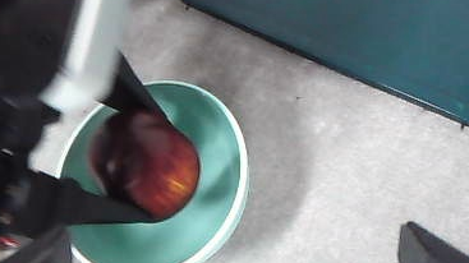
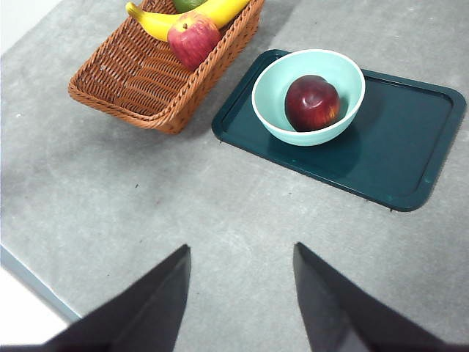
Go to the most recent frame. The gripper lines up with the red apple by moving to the right.
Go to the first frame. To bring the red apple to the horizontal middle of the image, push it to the right.
